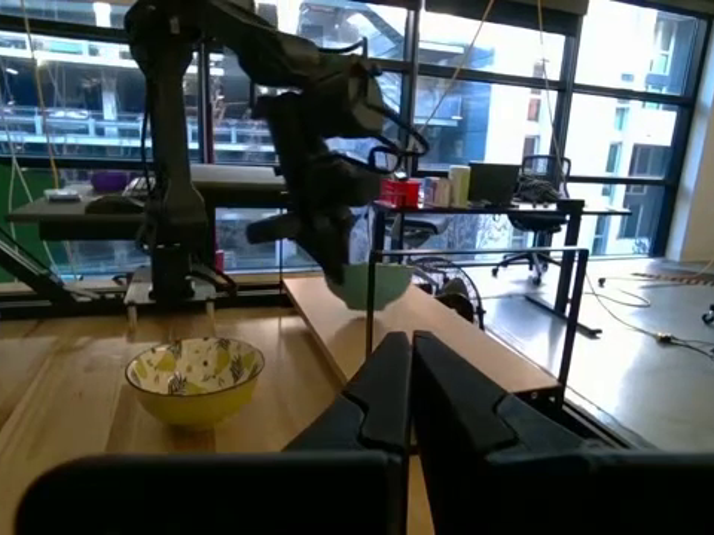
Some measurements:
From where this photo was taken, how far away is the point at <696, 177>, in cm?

421.8 cm

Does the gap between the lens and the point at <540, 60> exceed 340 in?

No

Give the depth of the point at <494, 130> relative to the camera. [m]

3.759 m

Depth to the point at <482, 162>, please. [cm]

258.9 cm

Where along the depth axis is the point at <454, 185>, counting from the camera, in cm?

249.7 cm

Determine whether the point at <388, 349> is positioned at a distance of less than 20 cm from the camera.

Yes

